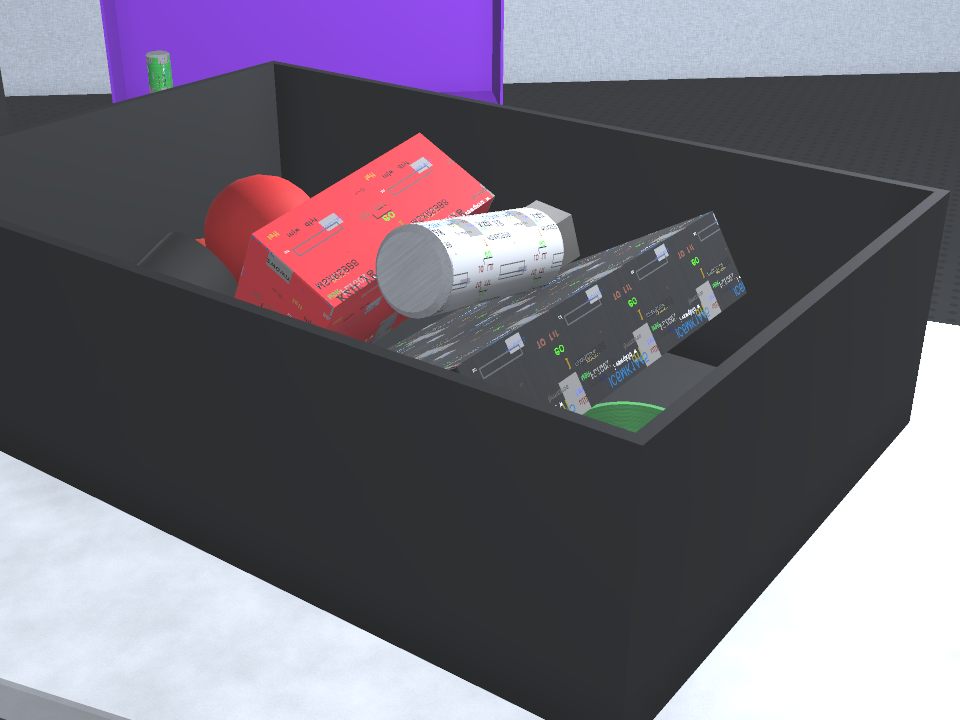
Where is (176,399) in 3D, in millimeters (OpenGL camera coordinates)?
(-169, -22, -706)

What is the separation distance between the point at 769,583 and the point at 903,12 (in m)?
4.08

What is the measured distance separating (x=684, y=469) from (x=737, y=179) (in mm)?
379

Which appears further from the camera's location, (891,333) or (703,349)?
(703,349)

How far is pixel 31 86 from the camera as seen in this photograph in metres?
4.13

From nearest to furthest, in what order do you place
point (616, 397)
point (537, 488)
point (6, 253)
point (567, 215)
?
point (537, 488), point (6, 253), point (567, 215), point (616, 397)

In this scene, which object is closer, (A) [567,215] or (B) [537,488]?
(B) [537,488]

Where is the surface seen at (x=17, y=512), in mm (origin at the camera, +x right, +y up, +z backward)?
(-287, -95, -785)

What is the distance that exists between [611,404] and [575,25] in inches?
146.38

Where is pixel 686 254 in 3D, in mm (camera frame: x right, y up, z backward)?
(127, 65, -780)

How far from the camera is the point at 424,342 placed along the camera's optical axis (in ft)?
2.61

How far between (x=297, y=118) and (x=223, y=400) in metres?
0.50

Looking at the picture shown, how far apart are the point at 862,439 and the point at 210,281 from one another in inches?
17.48

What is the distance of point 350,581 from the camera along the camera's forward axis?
2.203ft

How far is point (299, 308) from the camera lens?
0.75m

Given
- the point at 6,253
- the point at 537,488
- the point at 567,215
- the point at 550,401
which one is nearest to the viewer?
the point at 537,488

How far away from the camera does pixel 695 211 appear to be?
0.92 metres

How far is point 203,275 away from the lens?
0.86 meters

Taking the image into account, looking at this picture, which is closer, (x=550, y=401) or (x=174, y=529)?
(x=550, y=401)

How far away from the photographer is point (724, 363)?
58.9 centimetres

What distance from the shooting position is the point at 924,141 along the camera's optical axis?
3705 millimetres

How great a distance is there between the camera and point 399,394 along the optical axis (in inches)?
23.48

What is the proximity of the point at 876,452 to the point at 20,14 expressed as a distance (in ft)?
12.50
